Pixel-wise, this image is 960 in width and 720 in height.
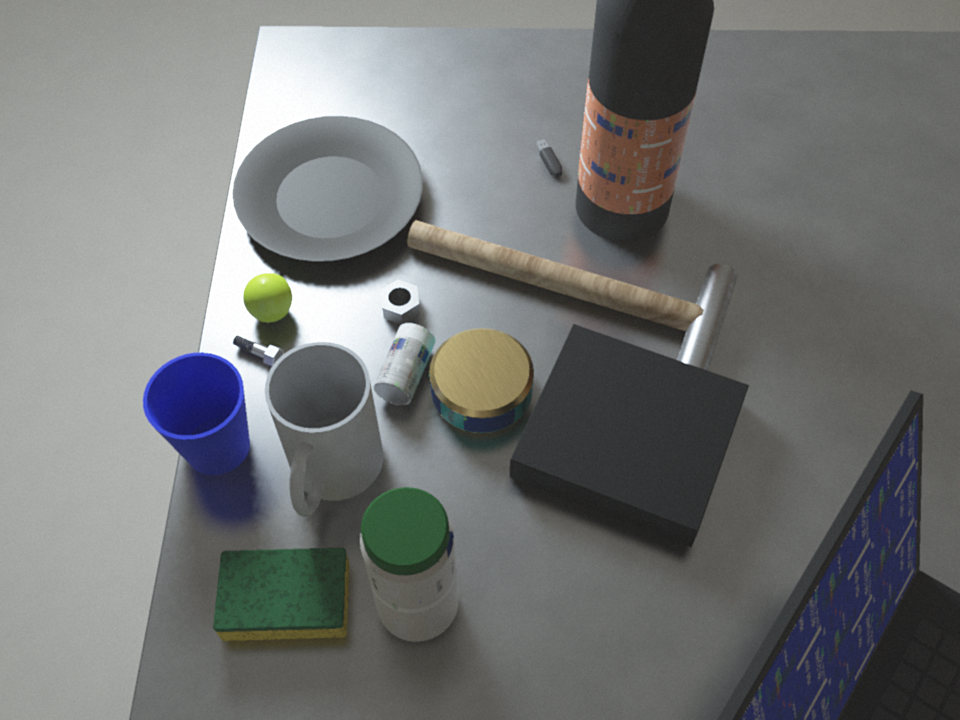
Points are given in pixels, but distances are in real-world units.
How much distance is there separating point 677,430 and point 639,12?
0.316 metres

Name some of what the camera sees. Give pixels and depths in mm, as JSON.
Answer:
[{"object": "plate", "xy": [327, 188], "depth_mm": 1006}, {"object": "hammer", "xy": [596, 287], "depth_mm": 919}]

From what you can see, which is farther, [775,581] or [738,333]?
[738,333]

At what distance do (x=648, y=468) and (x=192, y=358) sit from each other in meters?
0.360

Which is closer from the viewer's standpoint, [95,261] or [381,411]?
[381,411]

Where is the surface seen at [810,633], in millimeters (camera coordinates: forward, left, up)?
(613, -190, -157)

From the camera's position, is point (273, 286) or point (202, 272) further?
point (202, 272)

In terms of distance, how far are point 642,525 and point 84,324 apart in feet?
4.213

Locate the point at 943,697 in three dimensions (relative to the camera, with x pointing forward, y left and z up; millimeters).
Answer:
(745, -324, -236)

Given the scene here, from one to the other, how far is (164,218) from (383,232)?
1.092 meters

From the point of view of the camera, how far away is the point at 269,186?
1.003 metres

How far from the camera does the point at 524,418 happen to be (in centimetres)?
87.8

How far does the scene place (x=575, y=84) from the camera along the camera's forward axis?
3.548 feet

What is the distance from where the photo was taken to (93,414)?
1.718m

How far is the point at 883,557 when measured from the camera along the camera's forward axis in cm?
69.6

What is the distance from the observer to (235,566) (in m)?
0.784

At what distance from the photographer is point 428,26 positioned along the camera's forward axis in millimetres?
2194

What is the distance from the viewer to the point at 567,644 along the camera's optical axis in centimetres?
77.9
